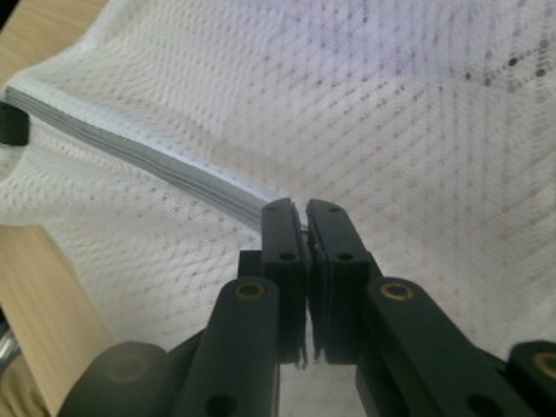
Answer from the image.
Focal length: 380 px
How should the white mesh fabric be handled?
Grip it gently and avoid tugging hard, since the mesh could snag or tear.
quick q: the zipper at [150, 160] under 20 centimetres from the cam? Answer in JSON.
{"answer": true}
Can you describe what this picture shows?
A black two-fingered gripper is over white mesh fabric with a grey zipper, with light wood-coloured surfaces visible at the left.
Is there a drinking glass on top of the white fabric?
No, there is no drinking glass on the fabric.
